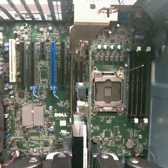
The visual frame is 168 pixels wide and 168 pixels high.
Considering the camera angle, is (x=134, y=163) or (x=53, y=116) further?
(x=53, y=116)

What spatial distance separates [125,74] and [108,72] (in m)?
0.038

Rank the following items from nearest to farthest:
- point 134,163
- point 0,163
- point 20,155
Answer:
point 134,163 < point 0,163 < point 20,155

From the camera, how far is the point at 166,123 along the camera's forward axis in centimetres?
30.8

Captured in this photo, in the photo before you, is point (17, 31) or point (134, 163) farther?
point (17, 31)

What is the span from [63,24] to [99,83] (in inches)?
5.60

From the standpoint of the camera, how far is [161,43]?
0.330m

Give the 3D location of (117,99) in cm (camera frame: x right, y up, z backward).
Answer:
(7.0, -3.4, -36.2)

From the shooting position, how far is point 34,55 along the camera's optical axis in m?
0.335

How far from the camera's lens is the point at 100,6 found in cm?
11.5

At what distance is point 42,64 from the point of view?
34.7 centimetres

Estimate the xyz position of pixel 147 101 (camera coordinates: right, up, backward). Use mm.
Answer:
(136, -38, -370)

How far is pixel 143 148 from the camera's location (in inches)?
14.34

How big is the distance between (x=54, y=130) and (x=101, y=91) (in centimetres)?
12.9

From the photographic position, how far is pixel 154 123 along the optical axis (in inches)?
13.75

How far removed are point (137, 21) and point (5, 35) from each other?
0.273 meters

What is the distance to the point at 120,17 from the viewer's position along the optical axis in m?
0.353
